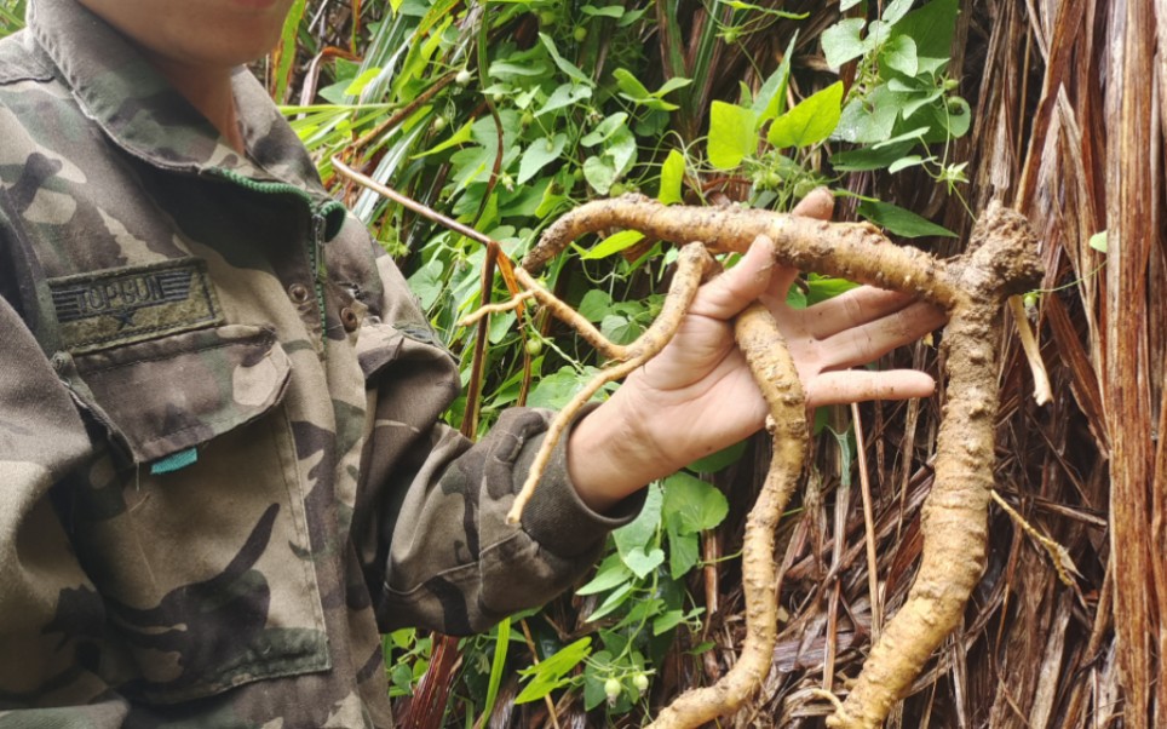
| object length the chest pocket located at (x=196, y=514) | 0.175m |
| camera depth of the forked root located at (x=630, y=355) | 0.729m |
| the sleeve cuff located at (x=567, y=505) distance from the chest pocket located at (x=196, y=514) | 0.196m |
